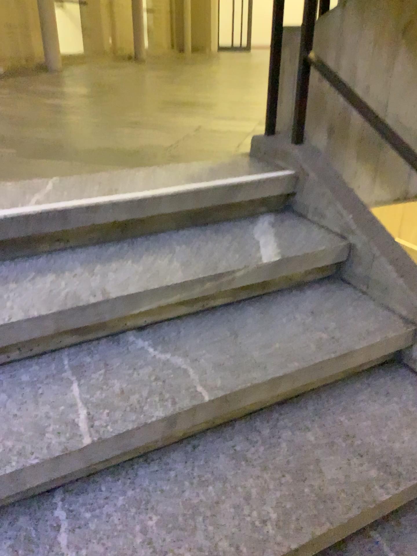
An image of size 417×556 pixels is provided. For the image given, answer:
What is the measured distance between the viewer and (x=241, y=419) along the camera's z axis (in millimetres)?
1268

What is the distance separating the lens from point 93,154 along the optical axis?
6.67 feet

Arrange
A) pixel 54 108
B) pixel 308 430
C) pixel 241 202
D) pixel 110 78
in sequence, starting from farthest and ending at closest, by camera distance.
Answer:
1. pixel 110 78
2. pixel 54 108
3. pixel 241 202
4. pixel 308 430

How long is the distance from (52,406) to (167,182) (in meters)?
0.88

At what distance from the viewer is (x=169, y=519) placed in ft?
3.32

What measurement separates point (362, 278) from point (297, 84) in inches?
37.2

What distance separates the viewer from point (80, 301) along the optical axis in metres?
1.23

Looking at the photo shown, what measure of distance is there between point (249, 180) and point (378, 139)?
1.59 feet

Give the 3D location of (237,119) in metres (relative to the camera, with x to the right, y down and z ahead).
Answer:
(0.18, -0.93, 2.83)

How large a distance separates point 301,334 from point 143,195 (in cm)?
69

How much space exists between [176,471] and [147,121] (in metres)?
2.17

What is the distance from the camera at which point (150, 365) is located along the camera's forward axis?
4.06 feet

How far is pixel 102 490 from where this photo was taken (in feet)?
3.52

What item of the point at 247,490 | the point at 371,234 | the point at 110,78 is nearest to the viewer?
the point at 247,490

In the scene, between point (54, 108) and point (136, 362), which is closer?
point (136, 362)

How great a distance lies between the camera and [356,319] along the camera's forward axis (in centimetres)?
144

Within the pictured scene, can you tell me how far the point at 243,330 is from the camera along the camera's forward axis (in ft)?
4.54

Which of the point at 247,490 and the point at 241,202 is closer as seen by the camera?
the point at 247,490

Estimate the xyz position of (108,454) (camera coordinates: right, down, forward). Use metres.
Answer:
(-0.23, 0.42, 1.07)

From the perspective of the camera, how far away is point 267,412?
1.29 m

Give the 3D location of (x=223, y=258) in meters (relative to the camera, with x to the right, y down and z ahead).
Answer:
(0.05, -0.04, 1.47)

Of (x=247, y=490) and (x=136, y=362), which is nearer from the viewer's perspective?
(x=247, y=490)

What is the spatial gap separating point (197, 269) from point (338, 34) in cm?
109
